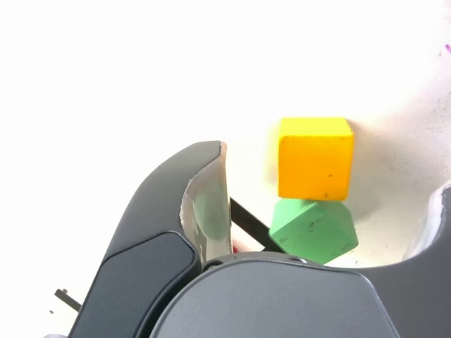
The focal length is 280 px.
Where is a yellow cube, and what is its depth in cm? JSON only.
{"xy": [315, 144], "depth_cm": 15.0}
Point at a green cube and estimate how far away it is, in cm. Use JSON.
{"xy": [313, 230], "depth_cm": 17.2}
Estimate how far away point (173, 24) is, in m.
0.183
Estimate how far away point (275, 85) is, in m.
0.181
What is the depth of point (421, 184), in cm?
18.2
